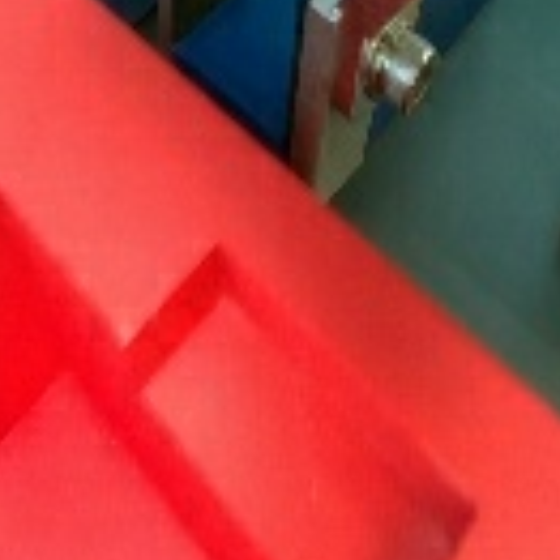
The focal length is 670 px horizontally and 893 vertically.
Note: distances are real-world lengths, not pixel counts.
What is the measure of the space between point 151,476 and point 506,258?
0.290ft

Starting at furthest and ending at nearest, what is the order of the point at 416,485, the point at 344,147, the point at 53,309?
the point at 344,147 → the point at 53,309 → the point at 416,485

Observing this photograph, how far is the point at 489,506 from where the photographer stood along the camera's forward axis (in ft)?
0.25

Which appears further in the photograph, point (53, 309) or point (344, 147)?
point (344, 147)

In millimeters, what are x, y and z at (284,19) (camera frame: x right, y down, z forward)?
(1, -47, 160)

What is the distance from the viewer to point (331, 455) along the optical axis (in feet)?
0.29

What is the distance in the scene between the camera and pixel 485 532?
7.6 cm

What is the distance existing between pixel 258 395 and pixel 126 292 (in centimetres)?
2.1

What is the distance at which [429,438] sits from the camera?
0.08 m

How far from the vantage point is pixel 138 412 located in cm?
9.9

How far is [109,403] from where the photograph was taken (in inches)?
4.55

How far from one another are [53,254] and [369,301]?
0.04 m

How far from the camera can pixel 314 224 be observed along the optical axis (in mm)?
93

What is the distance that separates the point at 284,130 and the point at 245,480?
7.4 cm

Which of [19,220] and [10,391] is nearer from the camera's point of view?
[19,220]

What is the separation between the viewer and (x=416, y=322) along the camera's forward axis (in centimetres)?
8.7

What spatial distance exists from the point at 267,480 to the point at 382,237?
81 mm

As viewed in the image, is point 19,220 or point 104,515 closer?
point 19,220

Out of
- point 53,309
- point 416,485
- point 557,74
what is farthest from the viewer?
point 557,74

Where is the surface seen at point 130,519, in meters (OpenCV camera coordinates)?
(-0.028, 0.033, 0.123)

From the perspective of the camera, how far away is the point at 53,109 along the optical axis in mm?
102

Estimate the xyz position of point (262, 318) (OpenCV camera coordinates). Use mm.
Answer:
(-3, 4, 93)

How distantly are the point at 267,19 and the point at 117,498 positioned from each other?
0.09 meters
